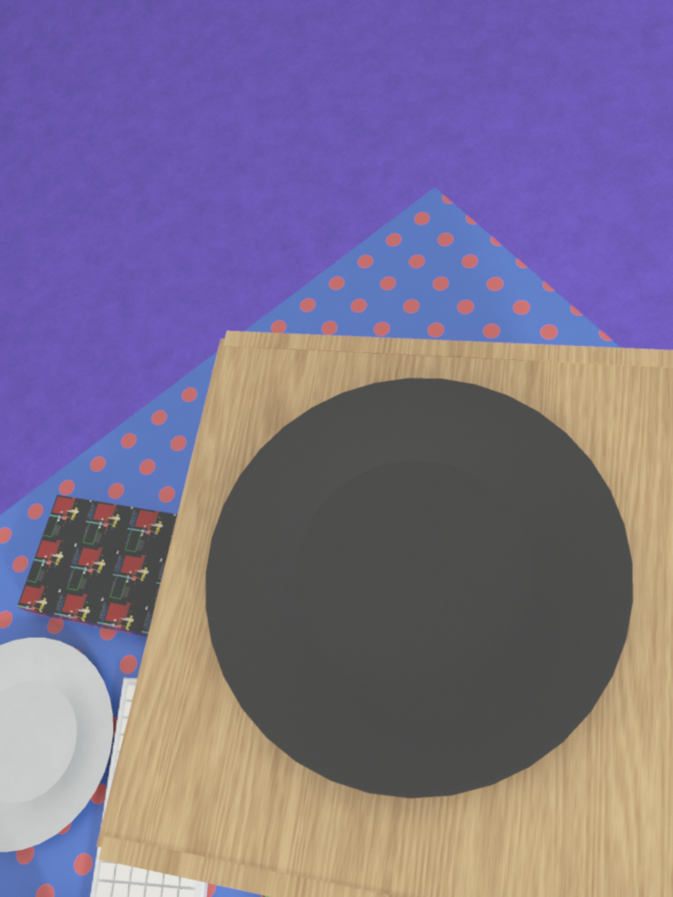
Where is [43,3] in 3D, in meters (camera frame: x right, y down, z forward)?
(-1.052, -1.596, 2.978)

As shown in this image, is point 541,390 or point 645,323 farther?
point 645,323

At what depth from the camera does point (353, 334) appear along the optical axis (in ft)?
3.751

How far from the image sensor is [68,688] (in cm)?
101.4

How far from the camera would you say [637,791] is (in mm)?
439

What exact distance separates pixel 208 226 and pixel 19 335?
631 millimetres

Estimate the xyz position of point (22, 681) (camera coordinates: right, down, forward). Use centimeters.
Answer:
(-39.1, 29.1, 103.3)

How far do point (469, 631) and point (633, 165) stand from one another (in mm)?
2059

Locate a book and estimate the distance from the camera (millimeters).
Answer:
[99,565], 1041 millimeters

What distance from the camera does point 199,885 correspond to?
891mm

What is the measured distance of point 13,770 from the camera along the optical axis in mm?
991

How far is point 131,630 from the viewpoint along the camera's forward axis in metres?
0.999

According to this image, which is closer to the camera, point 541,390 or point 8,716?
point 541,390

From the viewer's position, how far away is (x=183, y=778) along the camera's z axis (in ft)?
1.600

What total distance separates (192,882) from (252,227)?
1.858 meters

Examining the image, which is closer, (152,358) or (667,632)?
(667,632)

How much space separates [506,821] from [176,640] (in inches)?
8.72

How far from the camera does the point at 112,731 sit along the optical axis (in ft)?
3.197
